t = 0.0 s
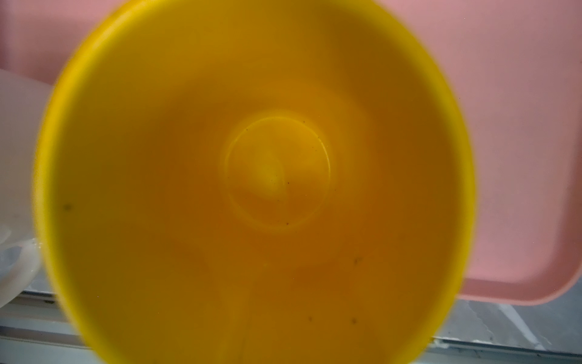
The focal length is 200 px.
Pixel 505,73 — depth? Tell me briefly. Somewhere near 125 mm.
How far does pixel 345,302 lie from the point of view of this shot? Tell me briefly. About 67 mm.
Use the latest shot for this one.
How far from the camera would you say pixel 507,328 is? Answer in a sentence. Pixel 507,328 sits about 142 mm away.
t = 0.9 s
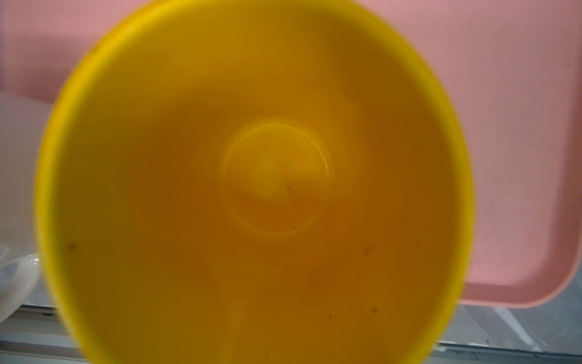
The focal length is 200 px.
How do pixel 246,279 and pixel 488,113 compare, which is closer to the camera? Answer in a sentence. Pixel 246,279 is closer.
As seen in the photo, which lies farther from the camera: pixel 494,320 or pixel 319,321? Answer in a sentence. Pixel 494,320 is deeper.
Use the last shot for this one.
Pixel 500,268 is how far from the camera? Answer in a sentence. It's 136 mm away.
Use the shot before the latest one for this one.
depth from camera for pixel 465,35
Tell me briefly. Depth: 124 mm.
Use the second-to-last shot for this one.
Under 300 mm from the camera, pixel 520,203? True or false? True.
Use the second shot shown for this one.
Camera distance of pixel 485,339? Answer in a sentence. It's 144 mm away.
